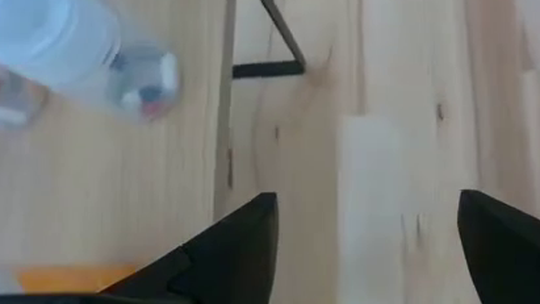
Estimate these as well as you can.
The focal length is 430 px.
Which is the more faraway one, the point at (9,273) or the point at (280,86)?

the point at (280,86)

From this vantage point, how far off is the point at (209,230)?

9 cm

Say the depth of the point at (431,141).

29 cm

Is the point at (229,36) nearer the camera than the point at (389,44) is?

yes

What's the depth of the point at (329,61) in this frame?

32 cm

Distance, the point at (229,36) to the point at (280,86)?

15 cm

